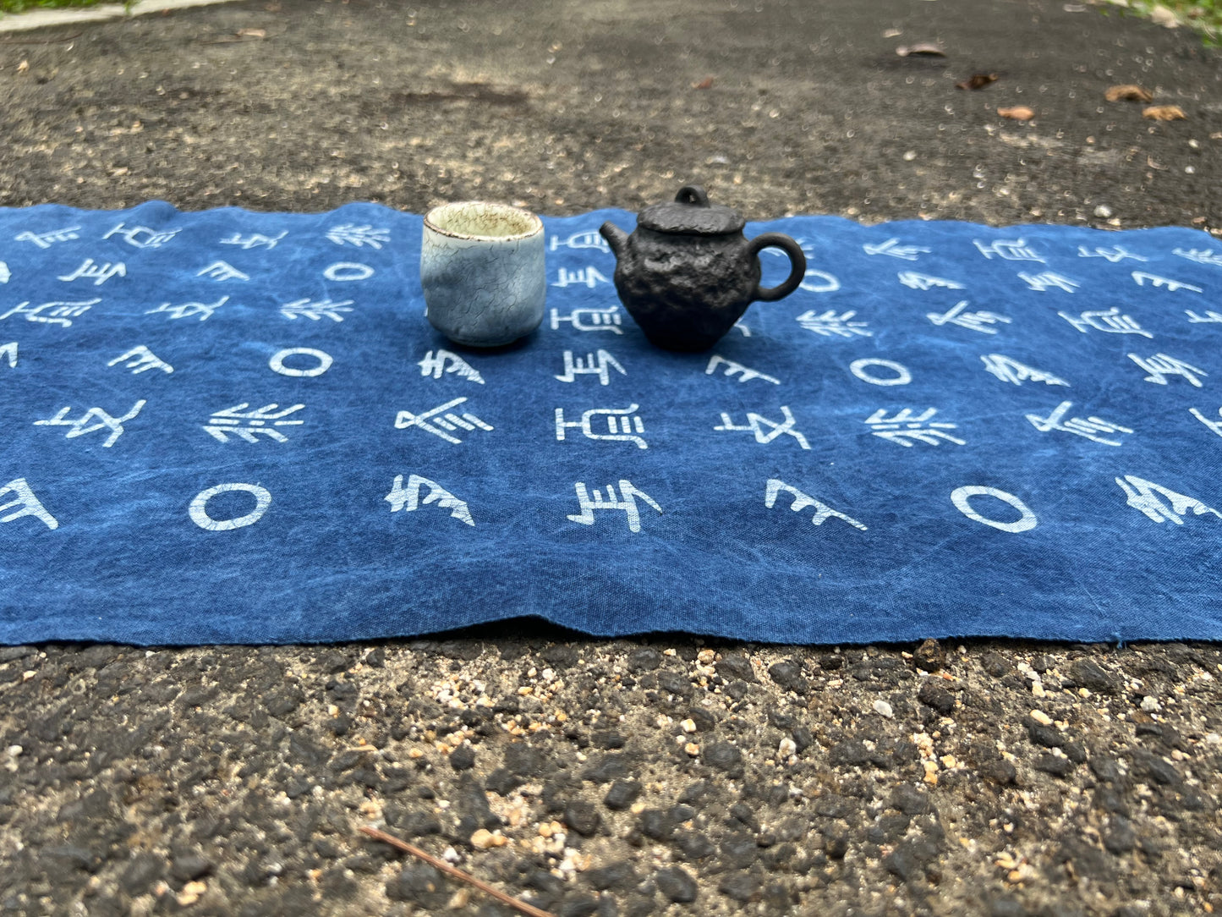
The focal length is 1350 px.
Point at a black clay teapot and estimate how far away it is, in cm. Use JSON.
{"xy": [694, 271], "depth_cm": 74.5}
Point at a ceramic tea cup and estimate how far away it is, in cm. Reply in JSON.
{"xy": [483, 271], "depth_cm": 74.3}
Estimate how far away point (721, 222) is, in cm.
74.4
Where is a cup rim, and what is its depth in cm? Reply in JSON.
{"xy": [479, 236], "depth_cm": 74.6}
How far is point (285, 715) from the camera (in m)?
0.56
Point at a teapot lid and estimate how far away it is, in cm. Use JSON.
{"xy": [691, 216], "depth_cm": 74.5}
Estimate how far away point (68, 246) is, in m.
0.87
